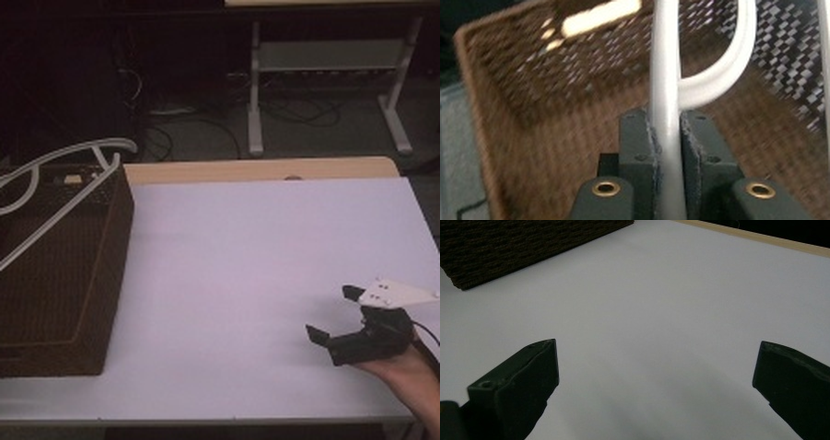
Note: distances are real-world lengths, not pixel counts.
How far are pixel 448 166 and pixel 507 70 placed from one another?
3.554ft

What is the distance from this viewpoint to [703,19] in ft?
1.277

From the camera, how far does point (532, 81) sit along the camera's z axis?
34.7 centimetres

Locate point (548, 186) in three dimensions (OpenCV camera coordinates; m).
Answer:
(-0.083, 0.073, 0.318)

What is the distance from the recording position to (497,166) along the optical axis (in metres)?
0.215

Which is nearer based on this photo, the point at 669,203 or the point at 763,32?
the point at 669,203

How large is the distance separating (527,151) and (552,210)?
7.0 centimetres

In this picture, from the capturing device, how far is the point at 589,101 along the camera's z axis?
37.0 centimetres

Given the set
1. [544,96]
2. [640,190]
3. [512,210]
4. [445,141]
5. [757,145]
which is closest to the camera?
[640,190]

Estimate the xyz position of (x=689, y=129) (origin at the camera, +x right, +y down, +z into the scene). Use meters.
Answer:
(0.015, 0.005, 0.094)

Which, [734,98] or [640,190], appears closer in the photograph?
[640,190]

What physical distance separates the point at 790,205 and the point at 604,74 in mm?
327

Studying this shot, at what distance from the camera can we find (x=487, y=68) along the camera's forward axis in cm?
31.0

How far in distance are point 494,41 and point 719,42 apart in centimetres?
24.2

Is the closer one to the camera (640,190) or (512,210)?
(640,190)

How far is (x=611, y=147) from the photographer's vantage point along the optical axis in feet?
1.102

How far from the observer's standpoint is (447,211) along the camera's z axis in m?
1.121

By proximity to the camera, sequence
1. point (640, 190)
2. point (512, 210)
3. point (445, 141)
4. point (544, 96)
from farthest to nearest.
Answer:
point (445, 141) → point (544, 96) → point (512, 210) → point (640, 190)

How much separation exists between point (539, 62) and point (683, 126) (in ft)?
0.868

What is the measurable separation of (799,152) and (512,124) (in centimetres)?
27.1

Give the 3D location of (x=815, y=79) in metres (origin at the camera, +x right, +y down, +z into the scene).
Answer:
(0.157, -0.026, 0.294)

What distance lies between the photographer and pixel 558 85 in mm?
365

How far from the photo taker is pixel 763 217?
0.204 ft
